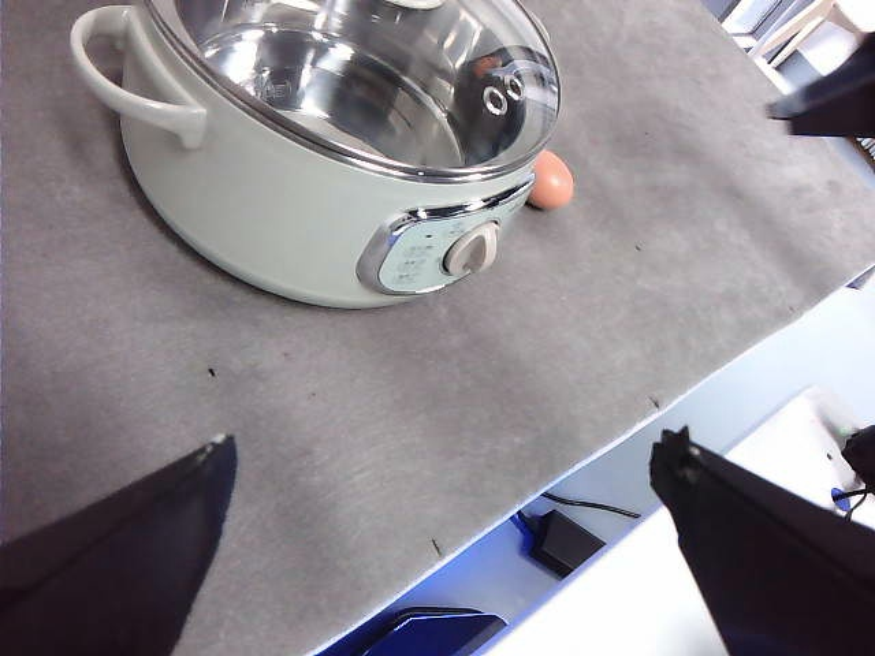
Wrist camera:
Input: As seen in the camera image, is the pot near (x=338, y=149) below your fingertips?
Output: No.
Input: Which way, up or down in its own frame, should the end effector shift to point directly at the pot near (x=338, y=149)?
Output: To aim directly at the pot near (x=338, y=149), the end effector must shift, in its own frame, up.
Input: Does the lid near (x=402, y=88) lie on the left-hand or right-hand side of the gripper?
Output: Left!
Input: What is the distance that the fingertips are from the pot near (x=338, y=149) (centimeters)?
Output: I estimate 18.8 cm.
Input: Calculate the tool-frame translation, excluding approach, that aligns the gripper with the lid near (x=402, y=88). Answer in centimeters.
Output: The gripper should go 3.3 cm left and 7.8 cm up.
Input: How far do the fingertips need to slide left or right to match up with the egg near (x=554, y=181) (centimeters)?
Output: Around 9.1 cm right.
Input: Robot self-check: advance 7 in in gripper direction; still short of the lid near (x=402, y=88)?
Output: Yes
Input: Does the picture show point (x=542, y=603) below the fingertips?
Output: Yes.
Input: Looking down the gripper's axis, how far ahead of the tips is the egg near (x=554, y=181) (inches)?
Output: 16.7 in or so.
